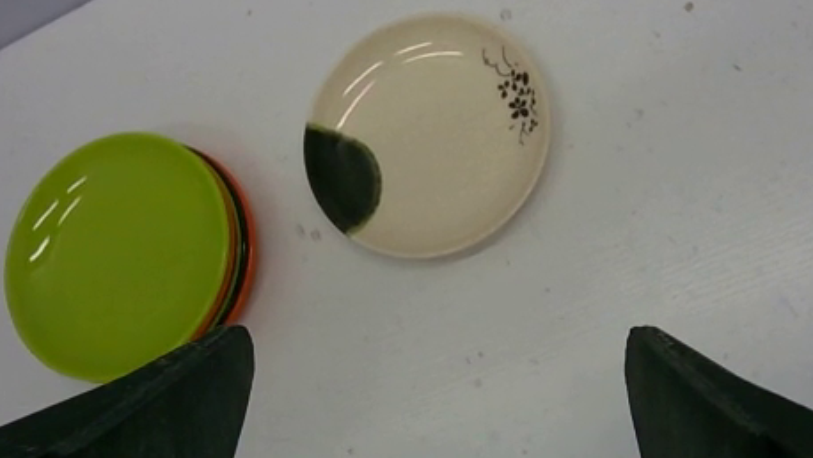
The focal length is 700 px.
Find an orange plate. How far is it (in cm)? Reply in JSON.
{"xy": [252, 254], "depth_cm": 42.3}
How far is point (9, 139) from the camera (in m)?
0.501
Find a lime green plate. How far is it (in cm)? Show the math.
Position in the image: (112, 247)
Endpoints: (9, 308), (240, 191)
Size in pixels = sqrt((240 - 9)^2 + (308 - 191)^2) = 259 px
True size: about 15.8 cm
Distance from the camera = focal length * true size / size in pixels = 700 * 15.8 / 259 = 42.7 cm
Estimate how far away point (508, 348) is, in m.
0.390
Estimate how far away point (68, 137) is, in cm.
48.8
